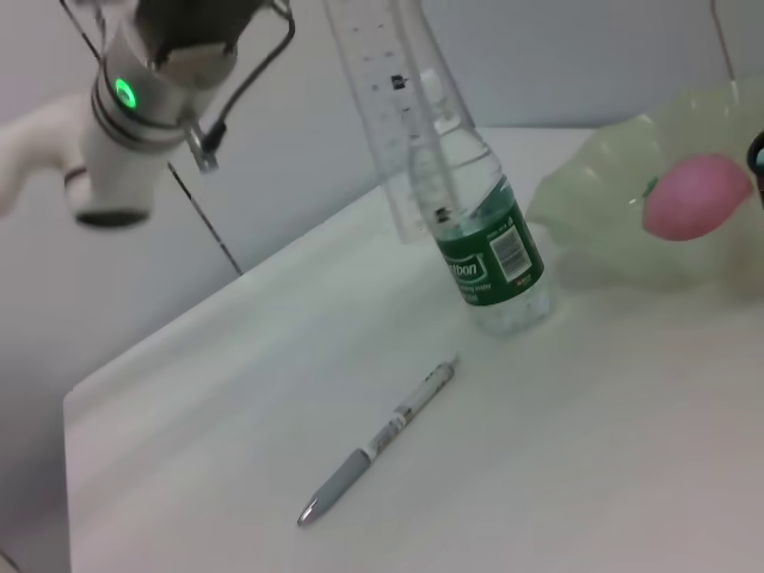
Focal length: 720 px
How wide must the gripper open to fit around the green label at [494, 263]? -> Close to 2.2 inches.
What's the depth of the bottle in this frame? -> Approximately 17.8 inches.
